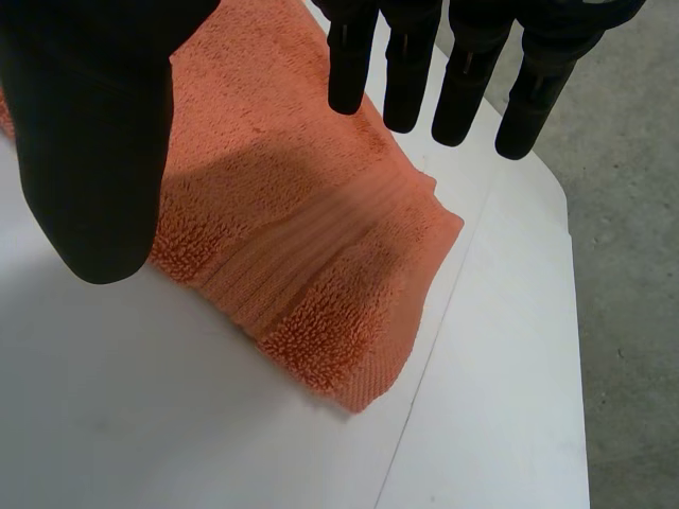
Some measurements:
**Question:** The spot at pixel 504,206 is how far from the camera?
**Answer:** 0.398 meters

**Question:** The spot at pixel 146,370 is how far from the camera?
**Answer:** 0.130 meters

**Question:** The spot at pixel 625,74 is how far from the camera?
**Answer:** 0.532 meters

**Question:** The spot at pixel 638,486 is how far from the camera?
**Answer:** 0.847 meters

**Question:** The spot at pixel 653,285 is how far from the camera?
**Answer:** 0.644 meters

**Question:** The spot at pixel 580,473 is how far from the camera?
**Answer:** 0.243 meters

